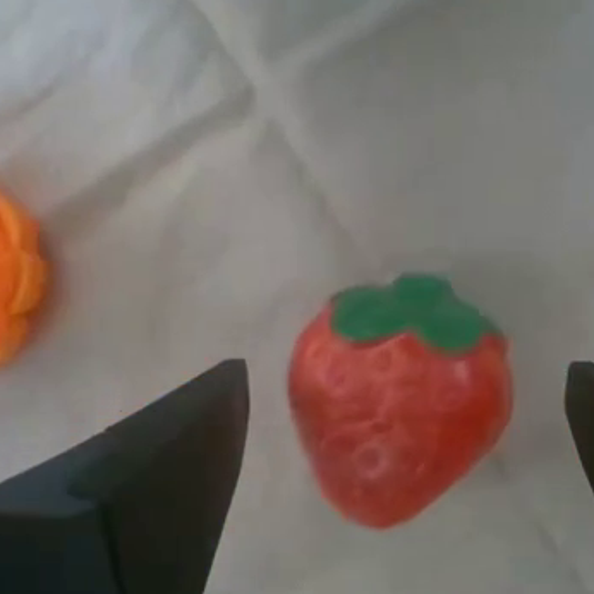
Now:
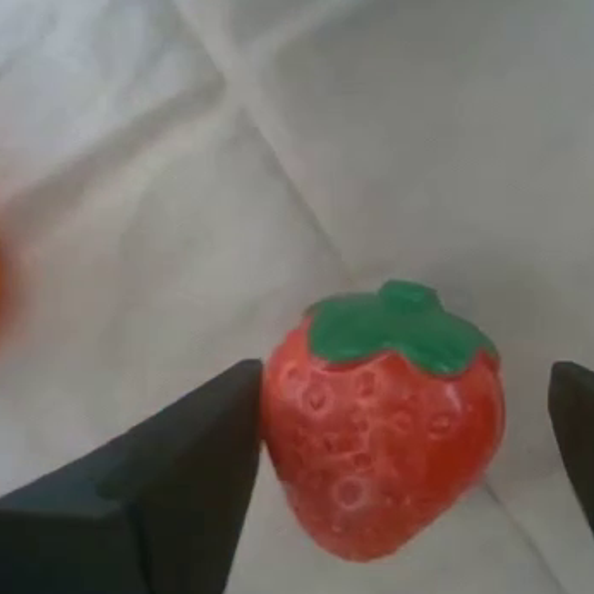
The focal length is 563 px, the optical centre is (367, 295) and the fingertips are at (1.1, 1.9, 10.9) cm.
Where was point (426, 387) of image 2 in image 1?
[437, 365]
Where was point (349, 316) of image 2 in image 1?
[367, 304]
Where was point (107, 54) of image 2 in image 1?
[149, 71]
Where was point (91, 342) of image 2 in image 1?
[132, 331]
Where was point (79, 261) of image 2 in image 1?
[122, 258]
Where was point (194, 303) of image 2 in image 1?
[225, 294]
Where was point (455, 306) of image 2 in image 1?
[467, 296]
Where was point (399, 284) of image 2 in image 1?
[413, 276]
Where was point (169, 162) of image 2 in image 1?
[203, 167]
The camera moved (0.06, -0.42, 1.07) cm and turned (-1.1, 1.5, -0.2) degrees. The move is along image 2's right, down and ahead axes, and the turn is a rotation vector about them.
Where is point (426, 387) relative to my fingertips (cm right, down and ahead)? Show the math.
In image 1: (437, 365)
Lens distortion: small
With the camera's turn undone = (437, 365) rotated by (1.1, -1.5, 0.2) degrees = (422, 354)
Disparity in y = 354 - 387 = -33 px
Pixels from centre = 354 - 295 = 59 px
Depth = (focal length × move down - pixels from centre × move ahead) / disparity = (563 × (-0.42) - 59 × 1.07) / (-33) = (-236.46 - 63.13) / (-33) = -299.59 / (-33) = 9.1 cm
Right of the camera = (x - centre x) × depth / focal length = (426 - 367) × 9.1 / 563 = 1.0 cm
Down from the camera = (y - centre y) × depth / focal length = (387 - 295) × 9.1 / 563 = 1.5 cm
From the fingertips = (right, down, depth) - fingertips = (1.0, 1.5, 9.1) - (1.1, 1.9, 10.9) = (-0.1, -0.4, -1.8) cm
Is that point where the fingertips would close? yes
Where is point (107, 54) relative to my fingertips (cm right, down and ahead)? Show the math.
In image 1: (149, 71)
Lens distortion: small
With the camera's turn undone = (149, 71) rotated by (1.1, -1.5, 0.2) degrees = (131, 55)
Disparity in x = 131 - 107 = 24 px
Pixels from centre = 131 - 367 = -236 px
Depth = (focal length × move right - pixels from centre × move ahead) / disparity = (563 × 0.06 - (-236) × 1.07) / 24 = (33.78 - (-252.52)) / 24 = 286.3 / 24 = 11.9 cm
Right of the camera = (x - centre x) × depth / focal length = (107 - 367) × 11.9 / 563 = -5.5 cm
Down from the camera = (y - centre y) × depth / focal length = (54 - 295) × 11.9 / 563 = -5.1 cm
From the fingertips = (right, down, depth) - fingertips = (-5.5, -5.1, 11.9) - (1.1, 1.9, 10.9) = (-6.6, -7.0, 1.0) cm
Is that point where the fingertips would close? no
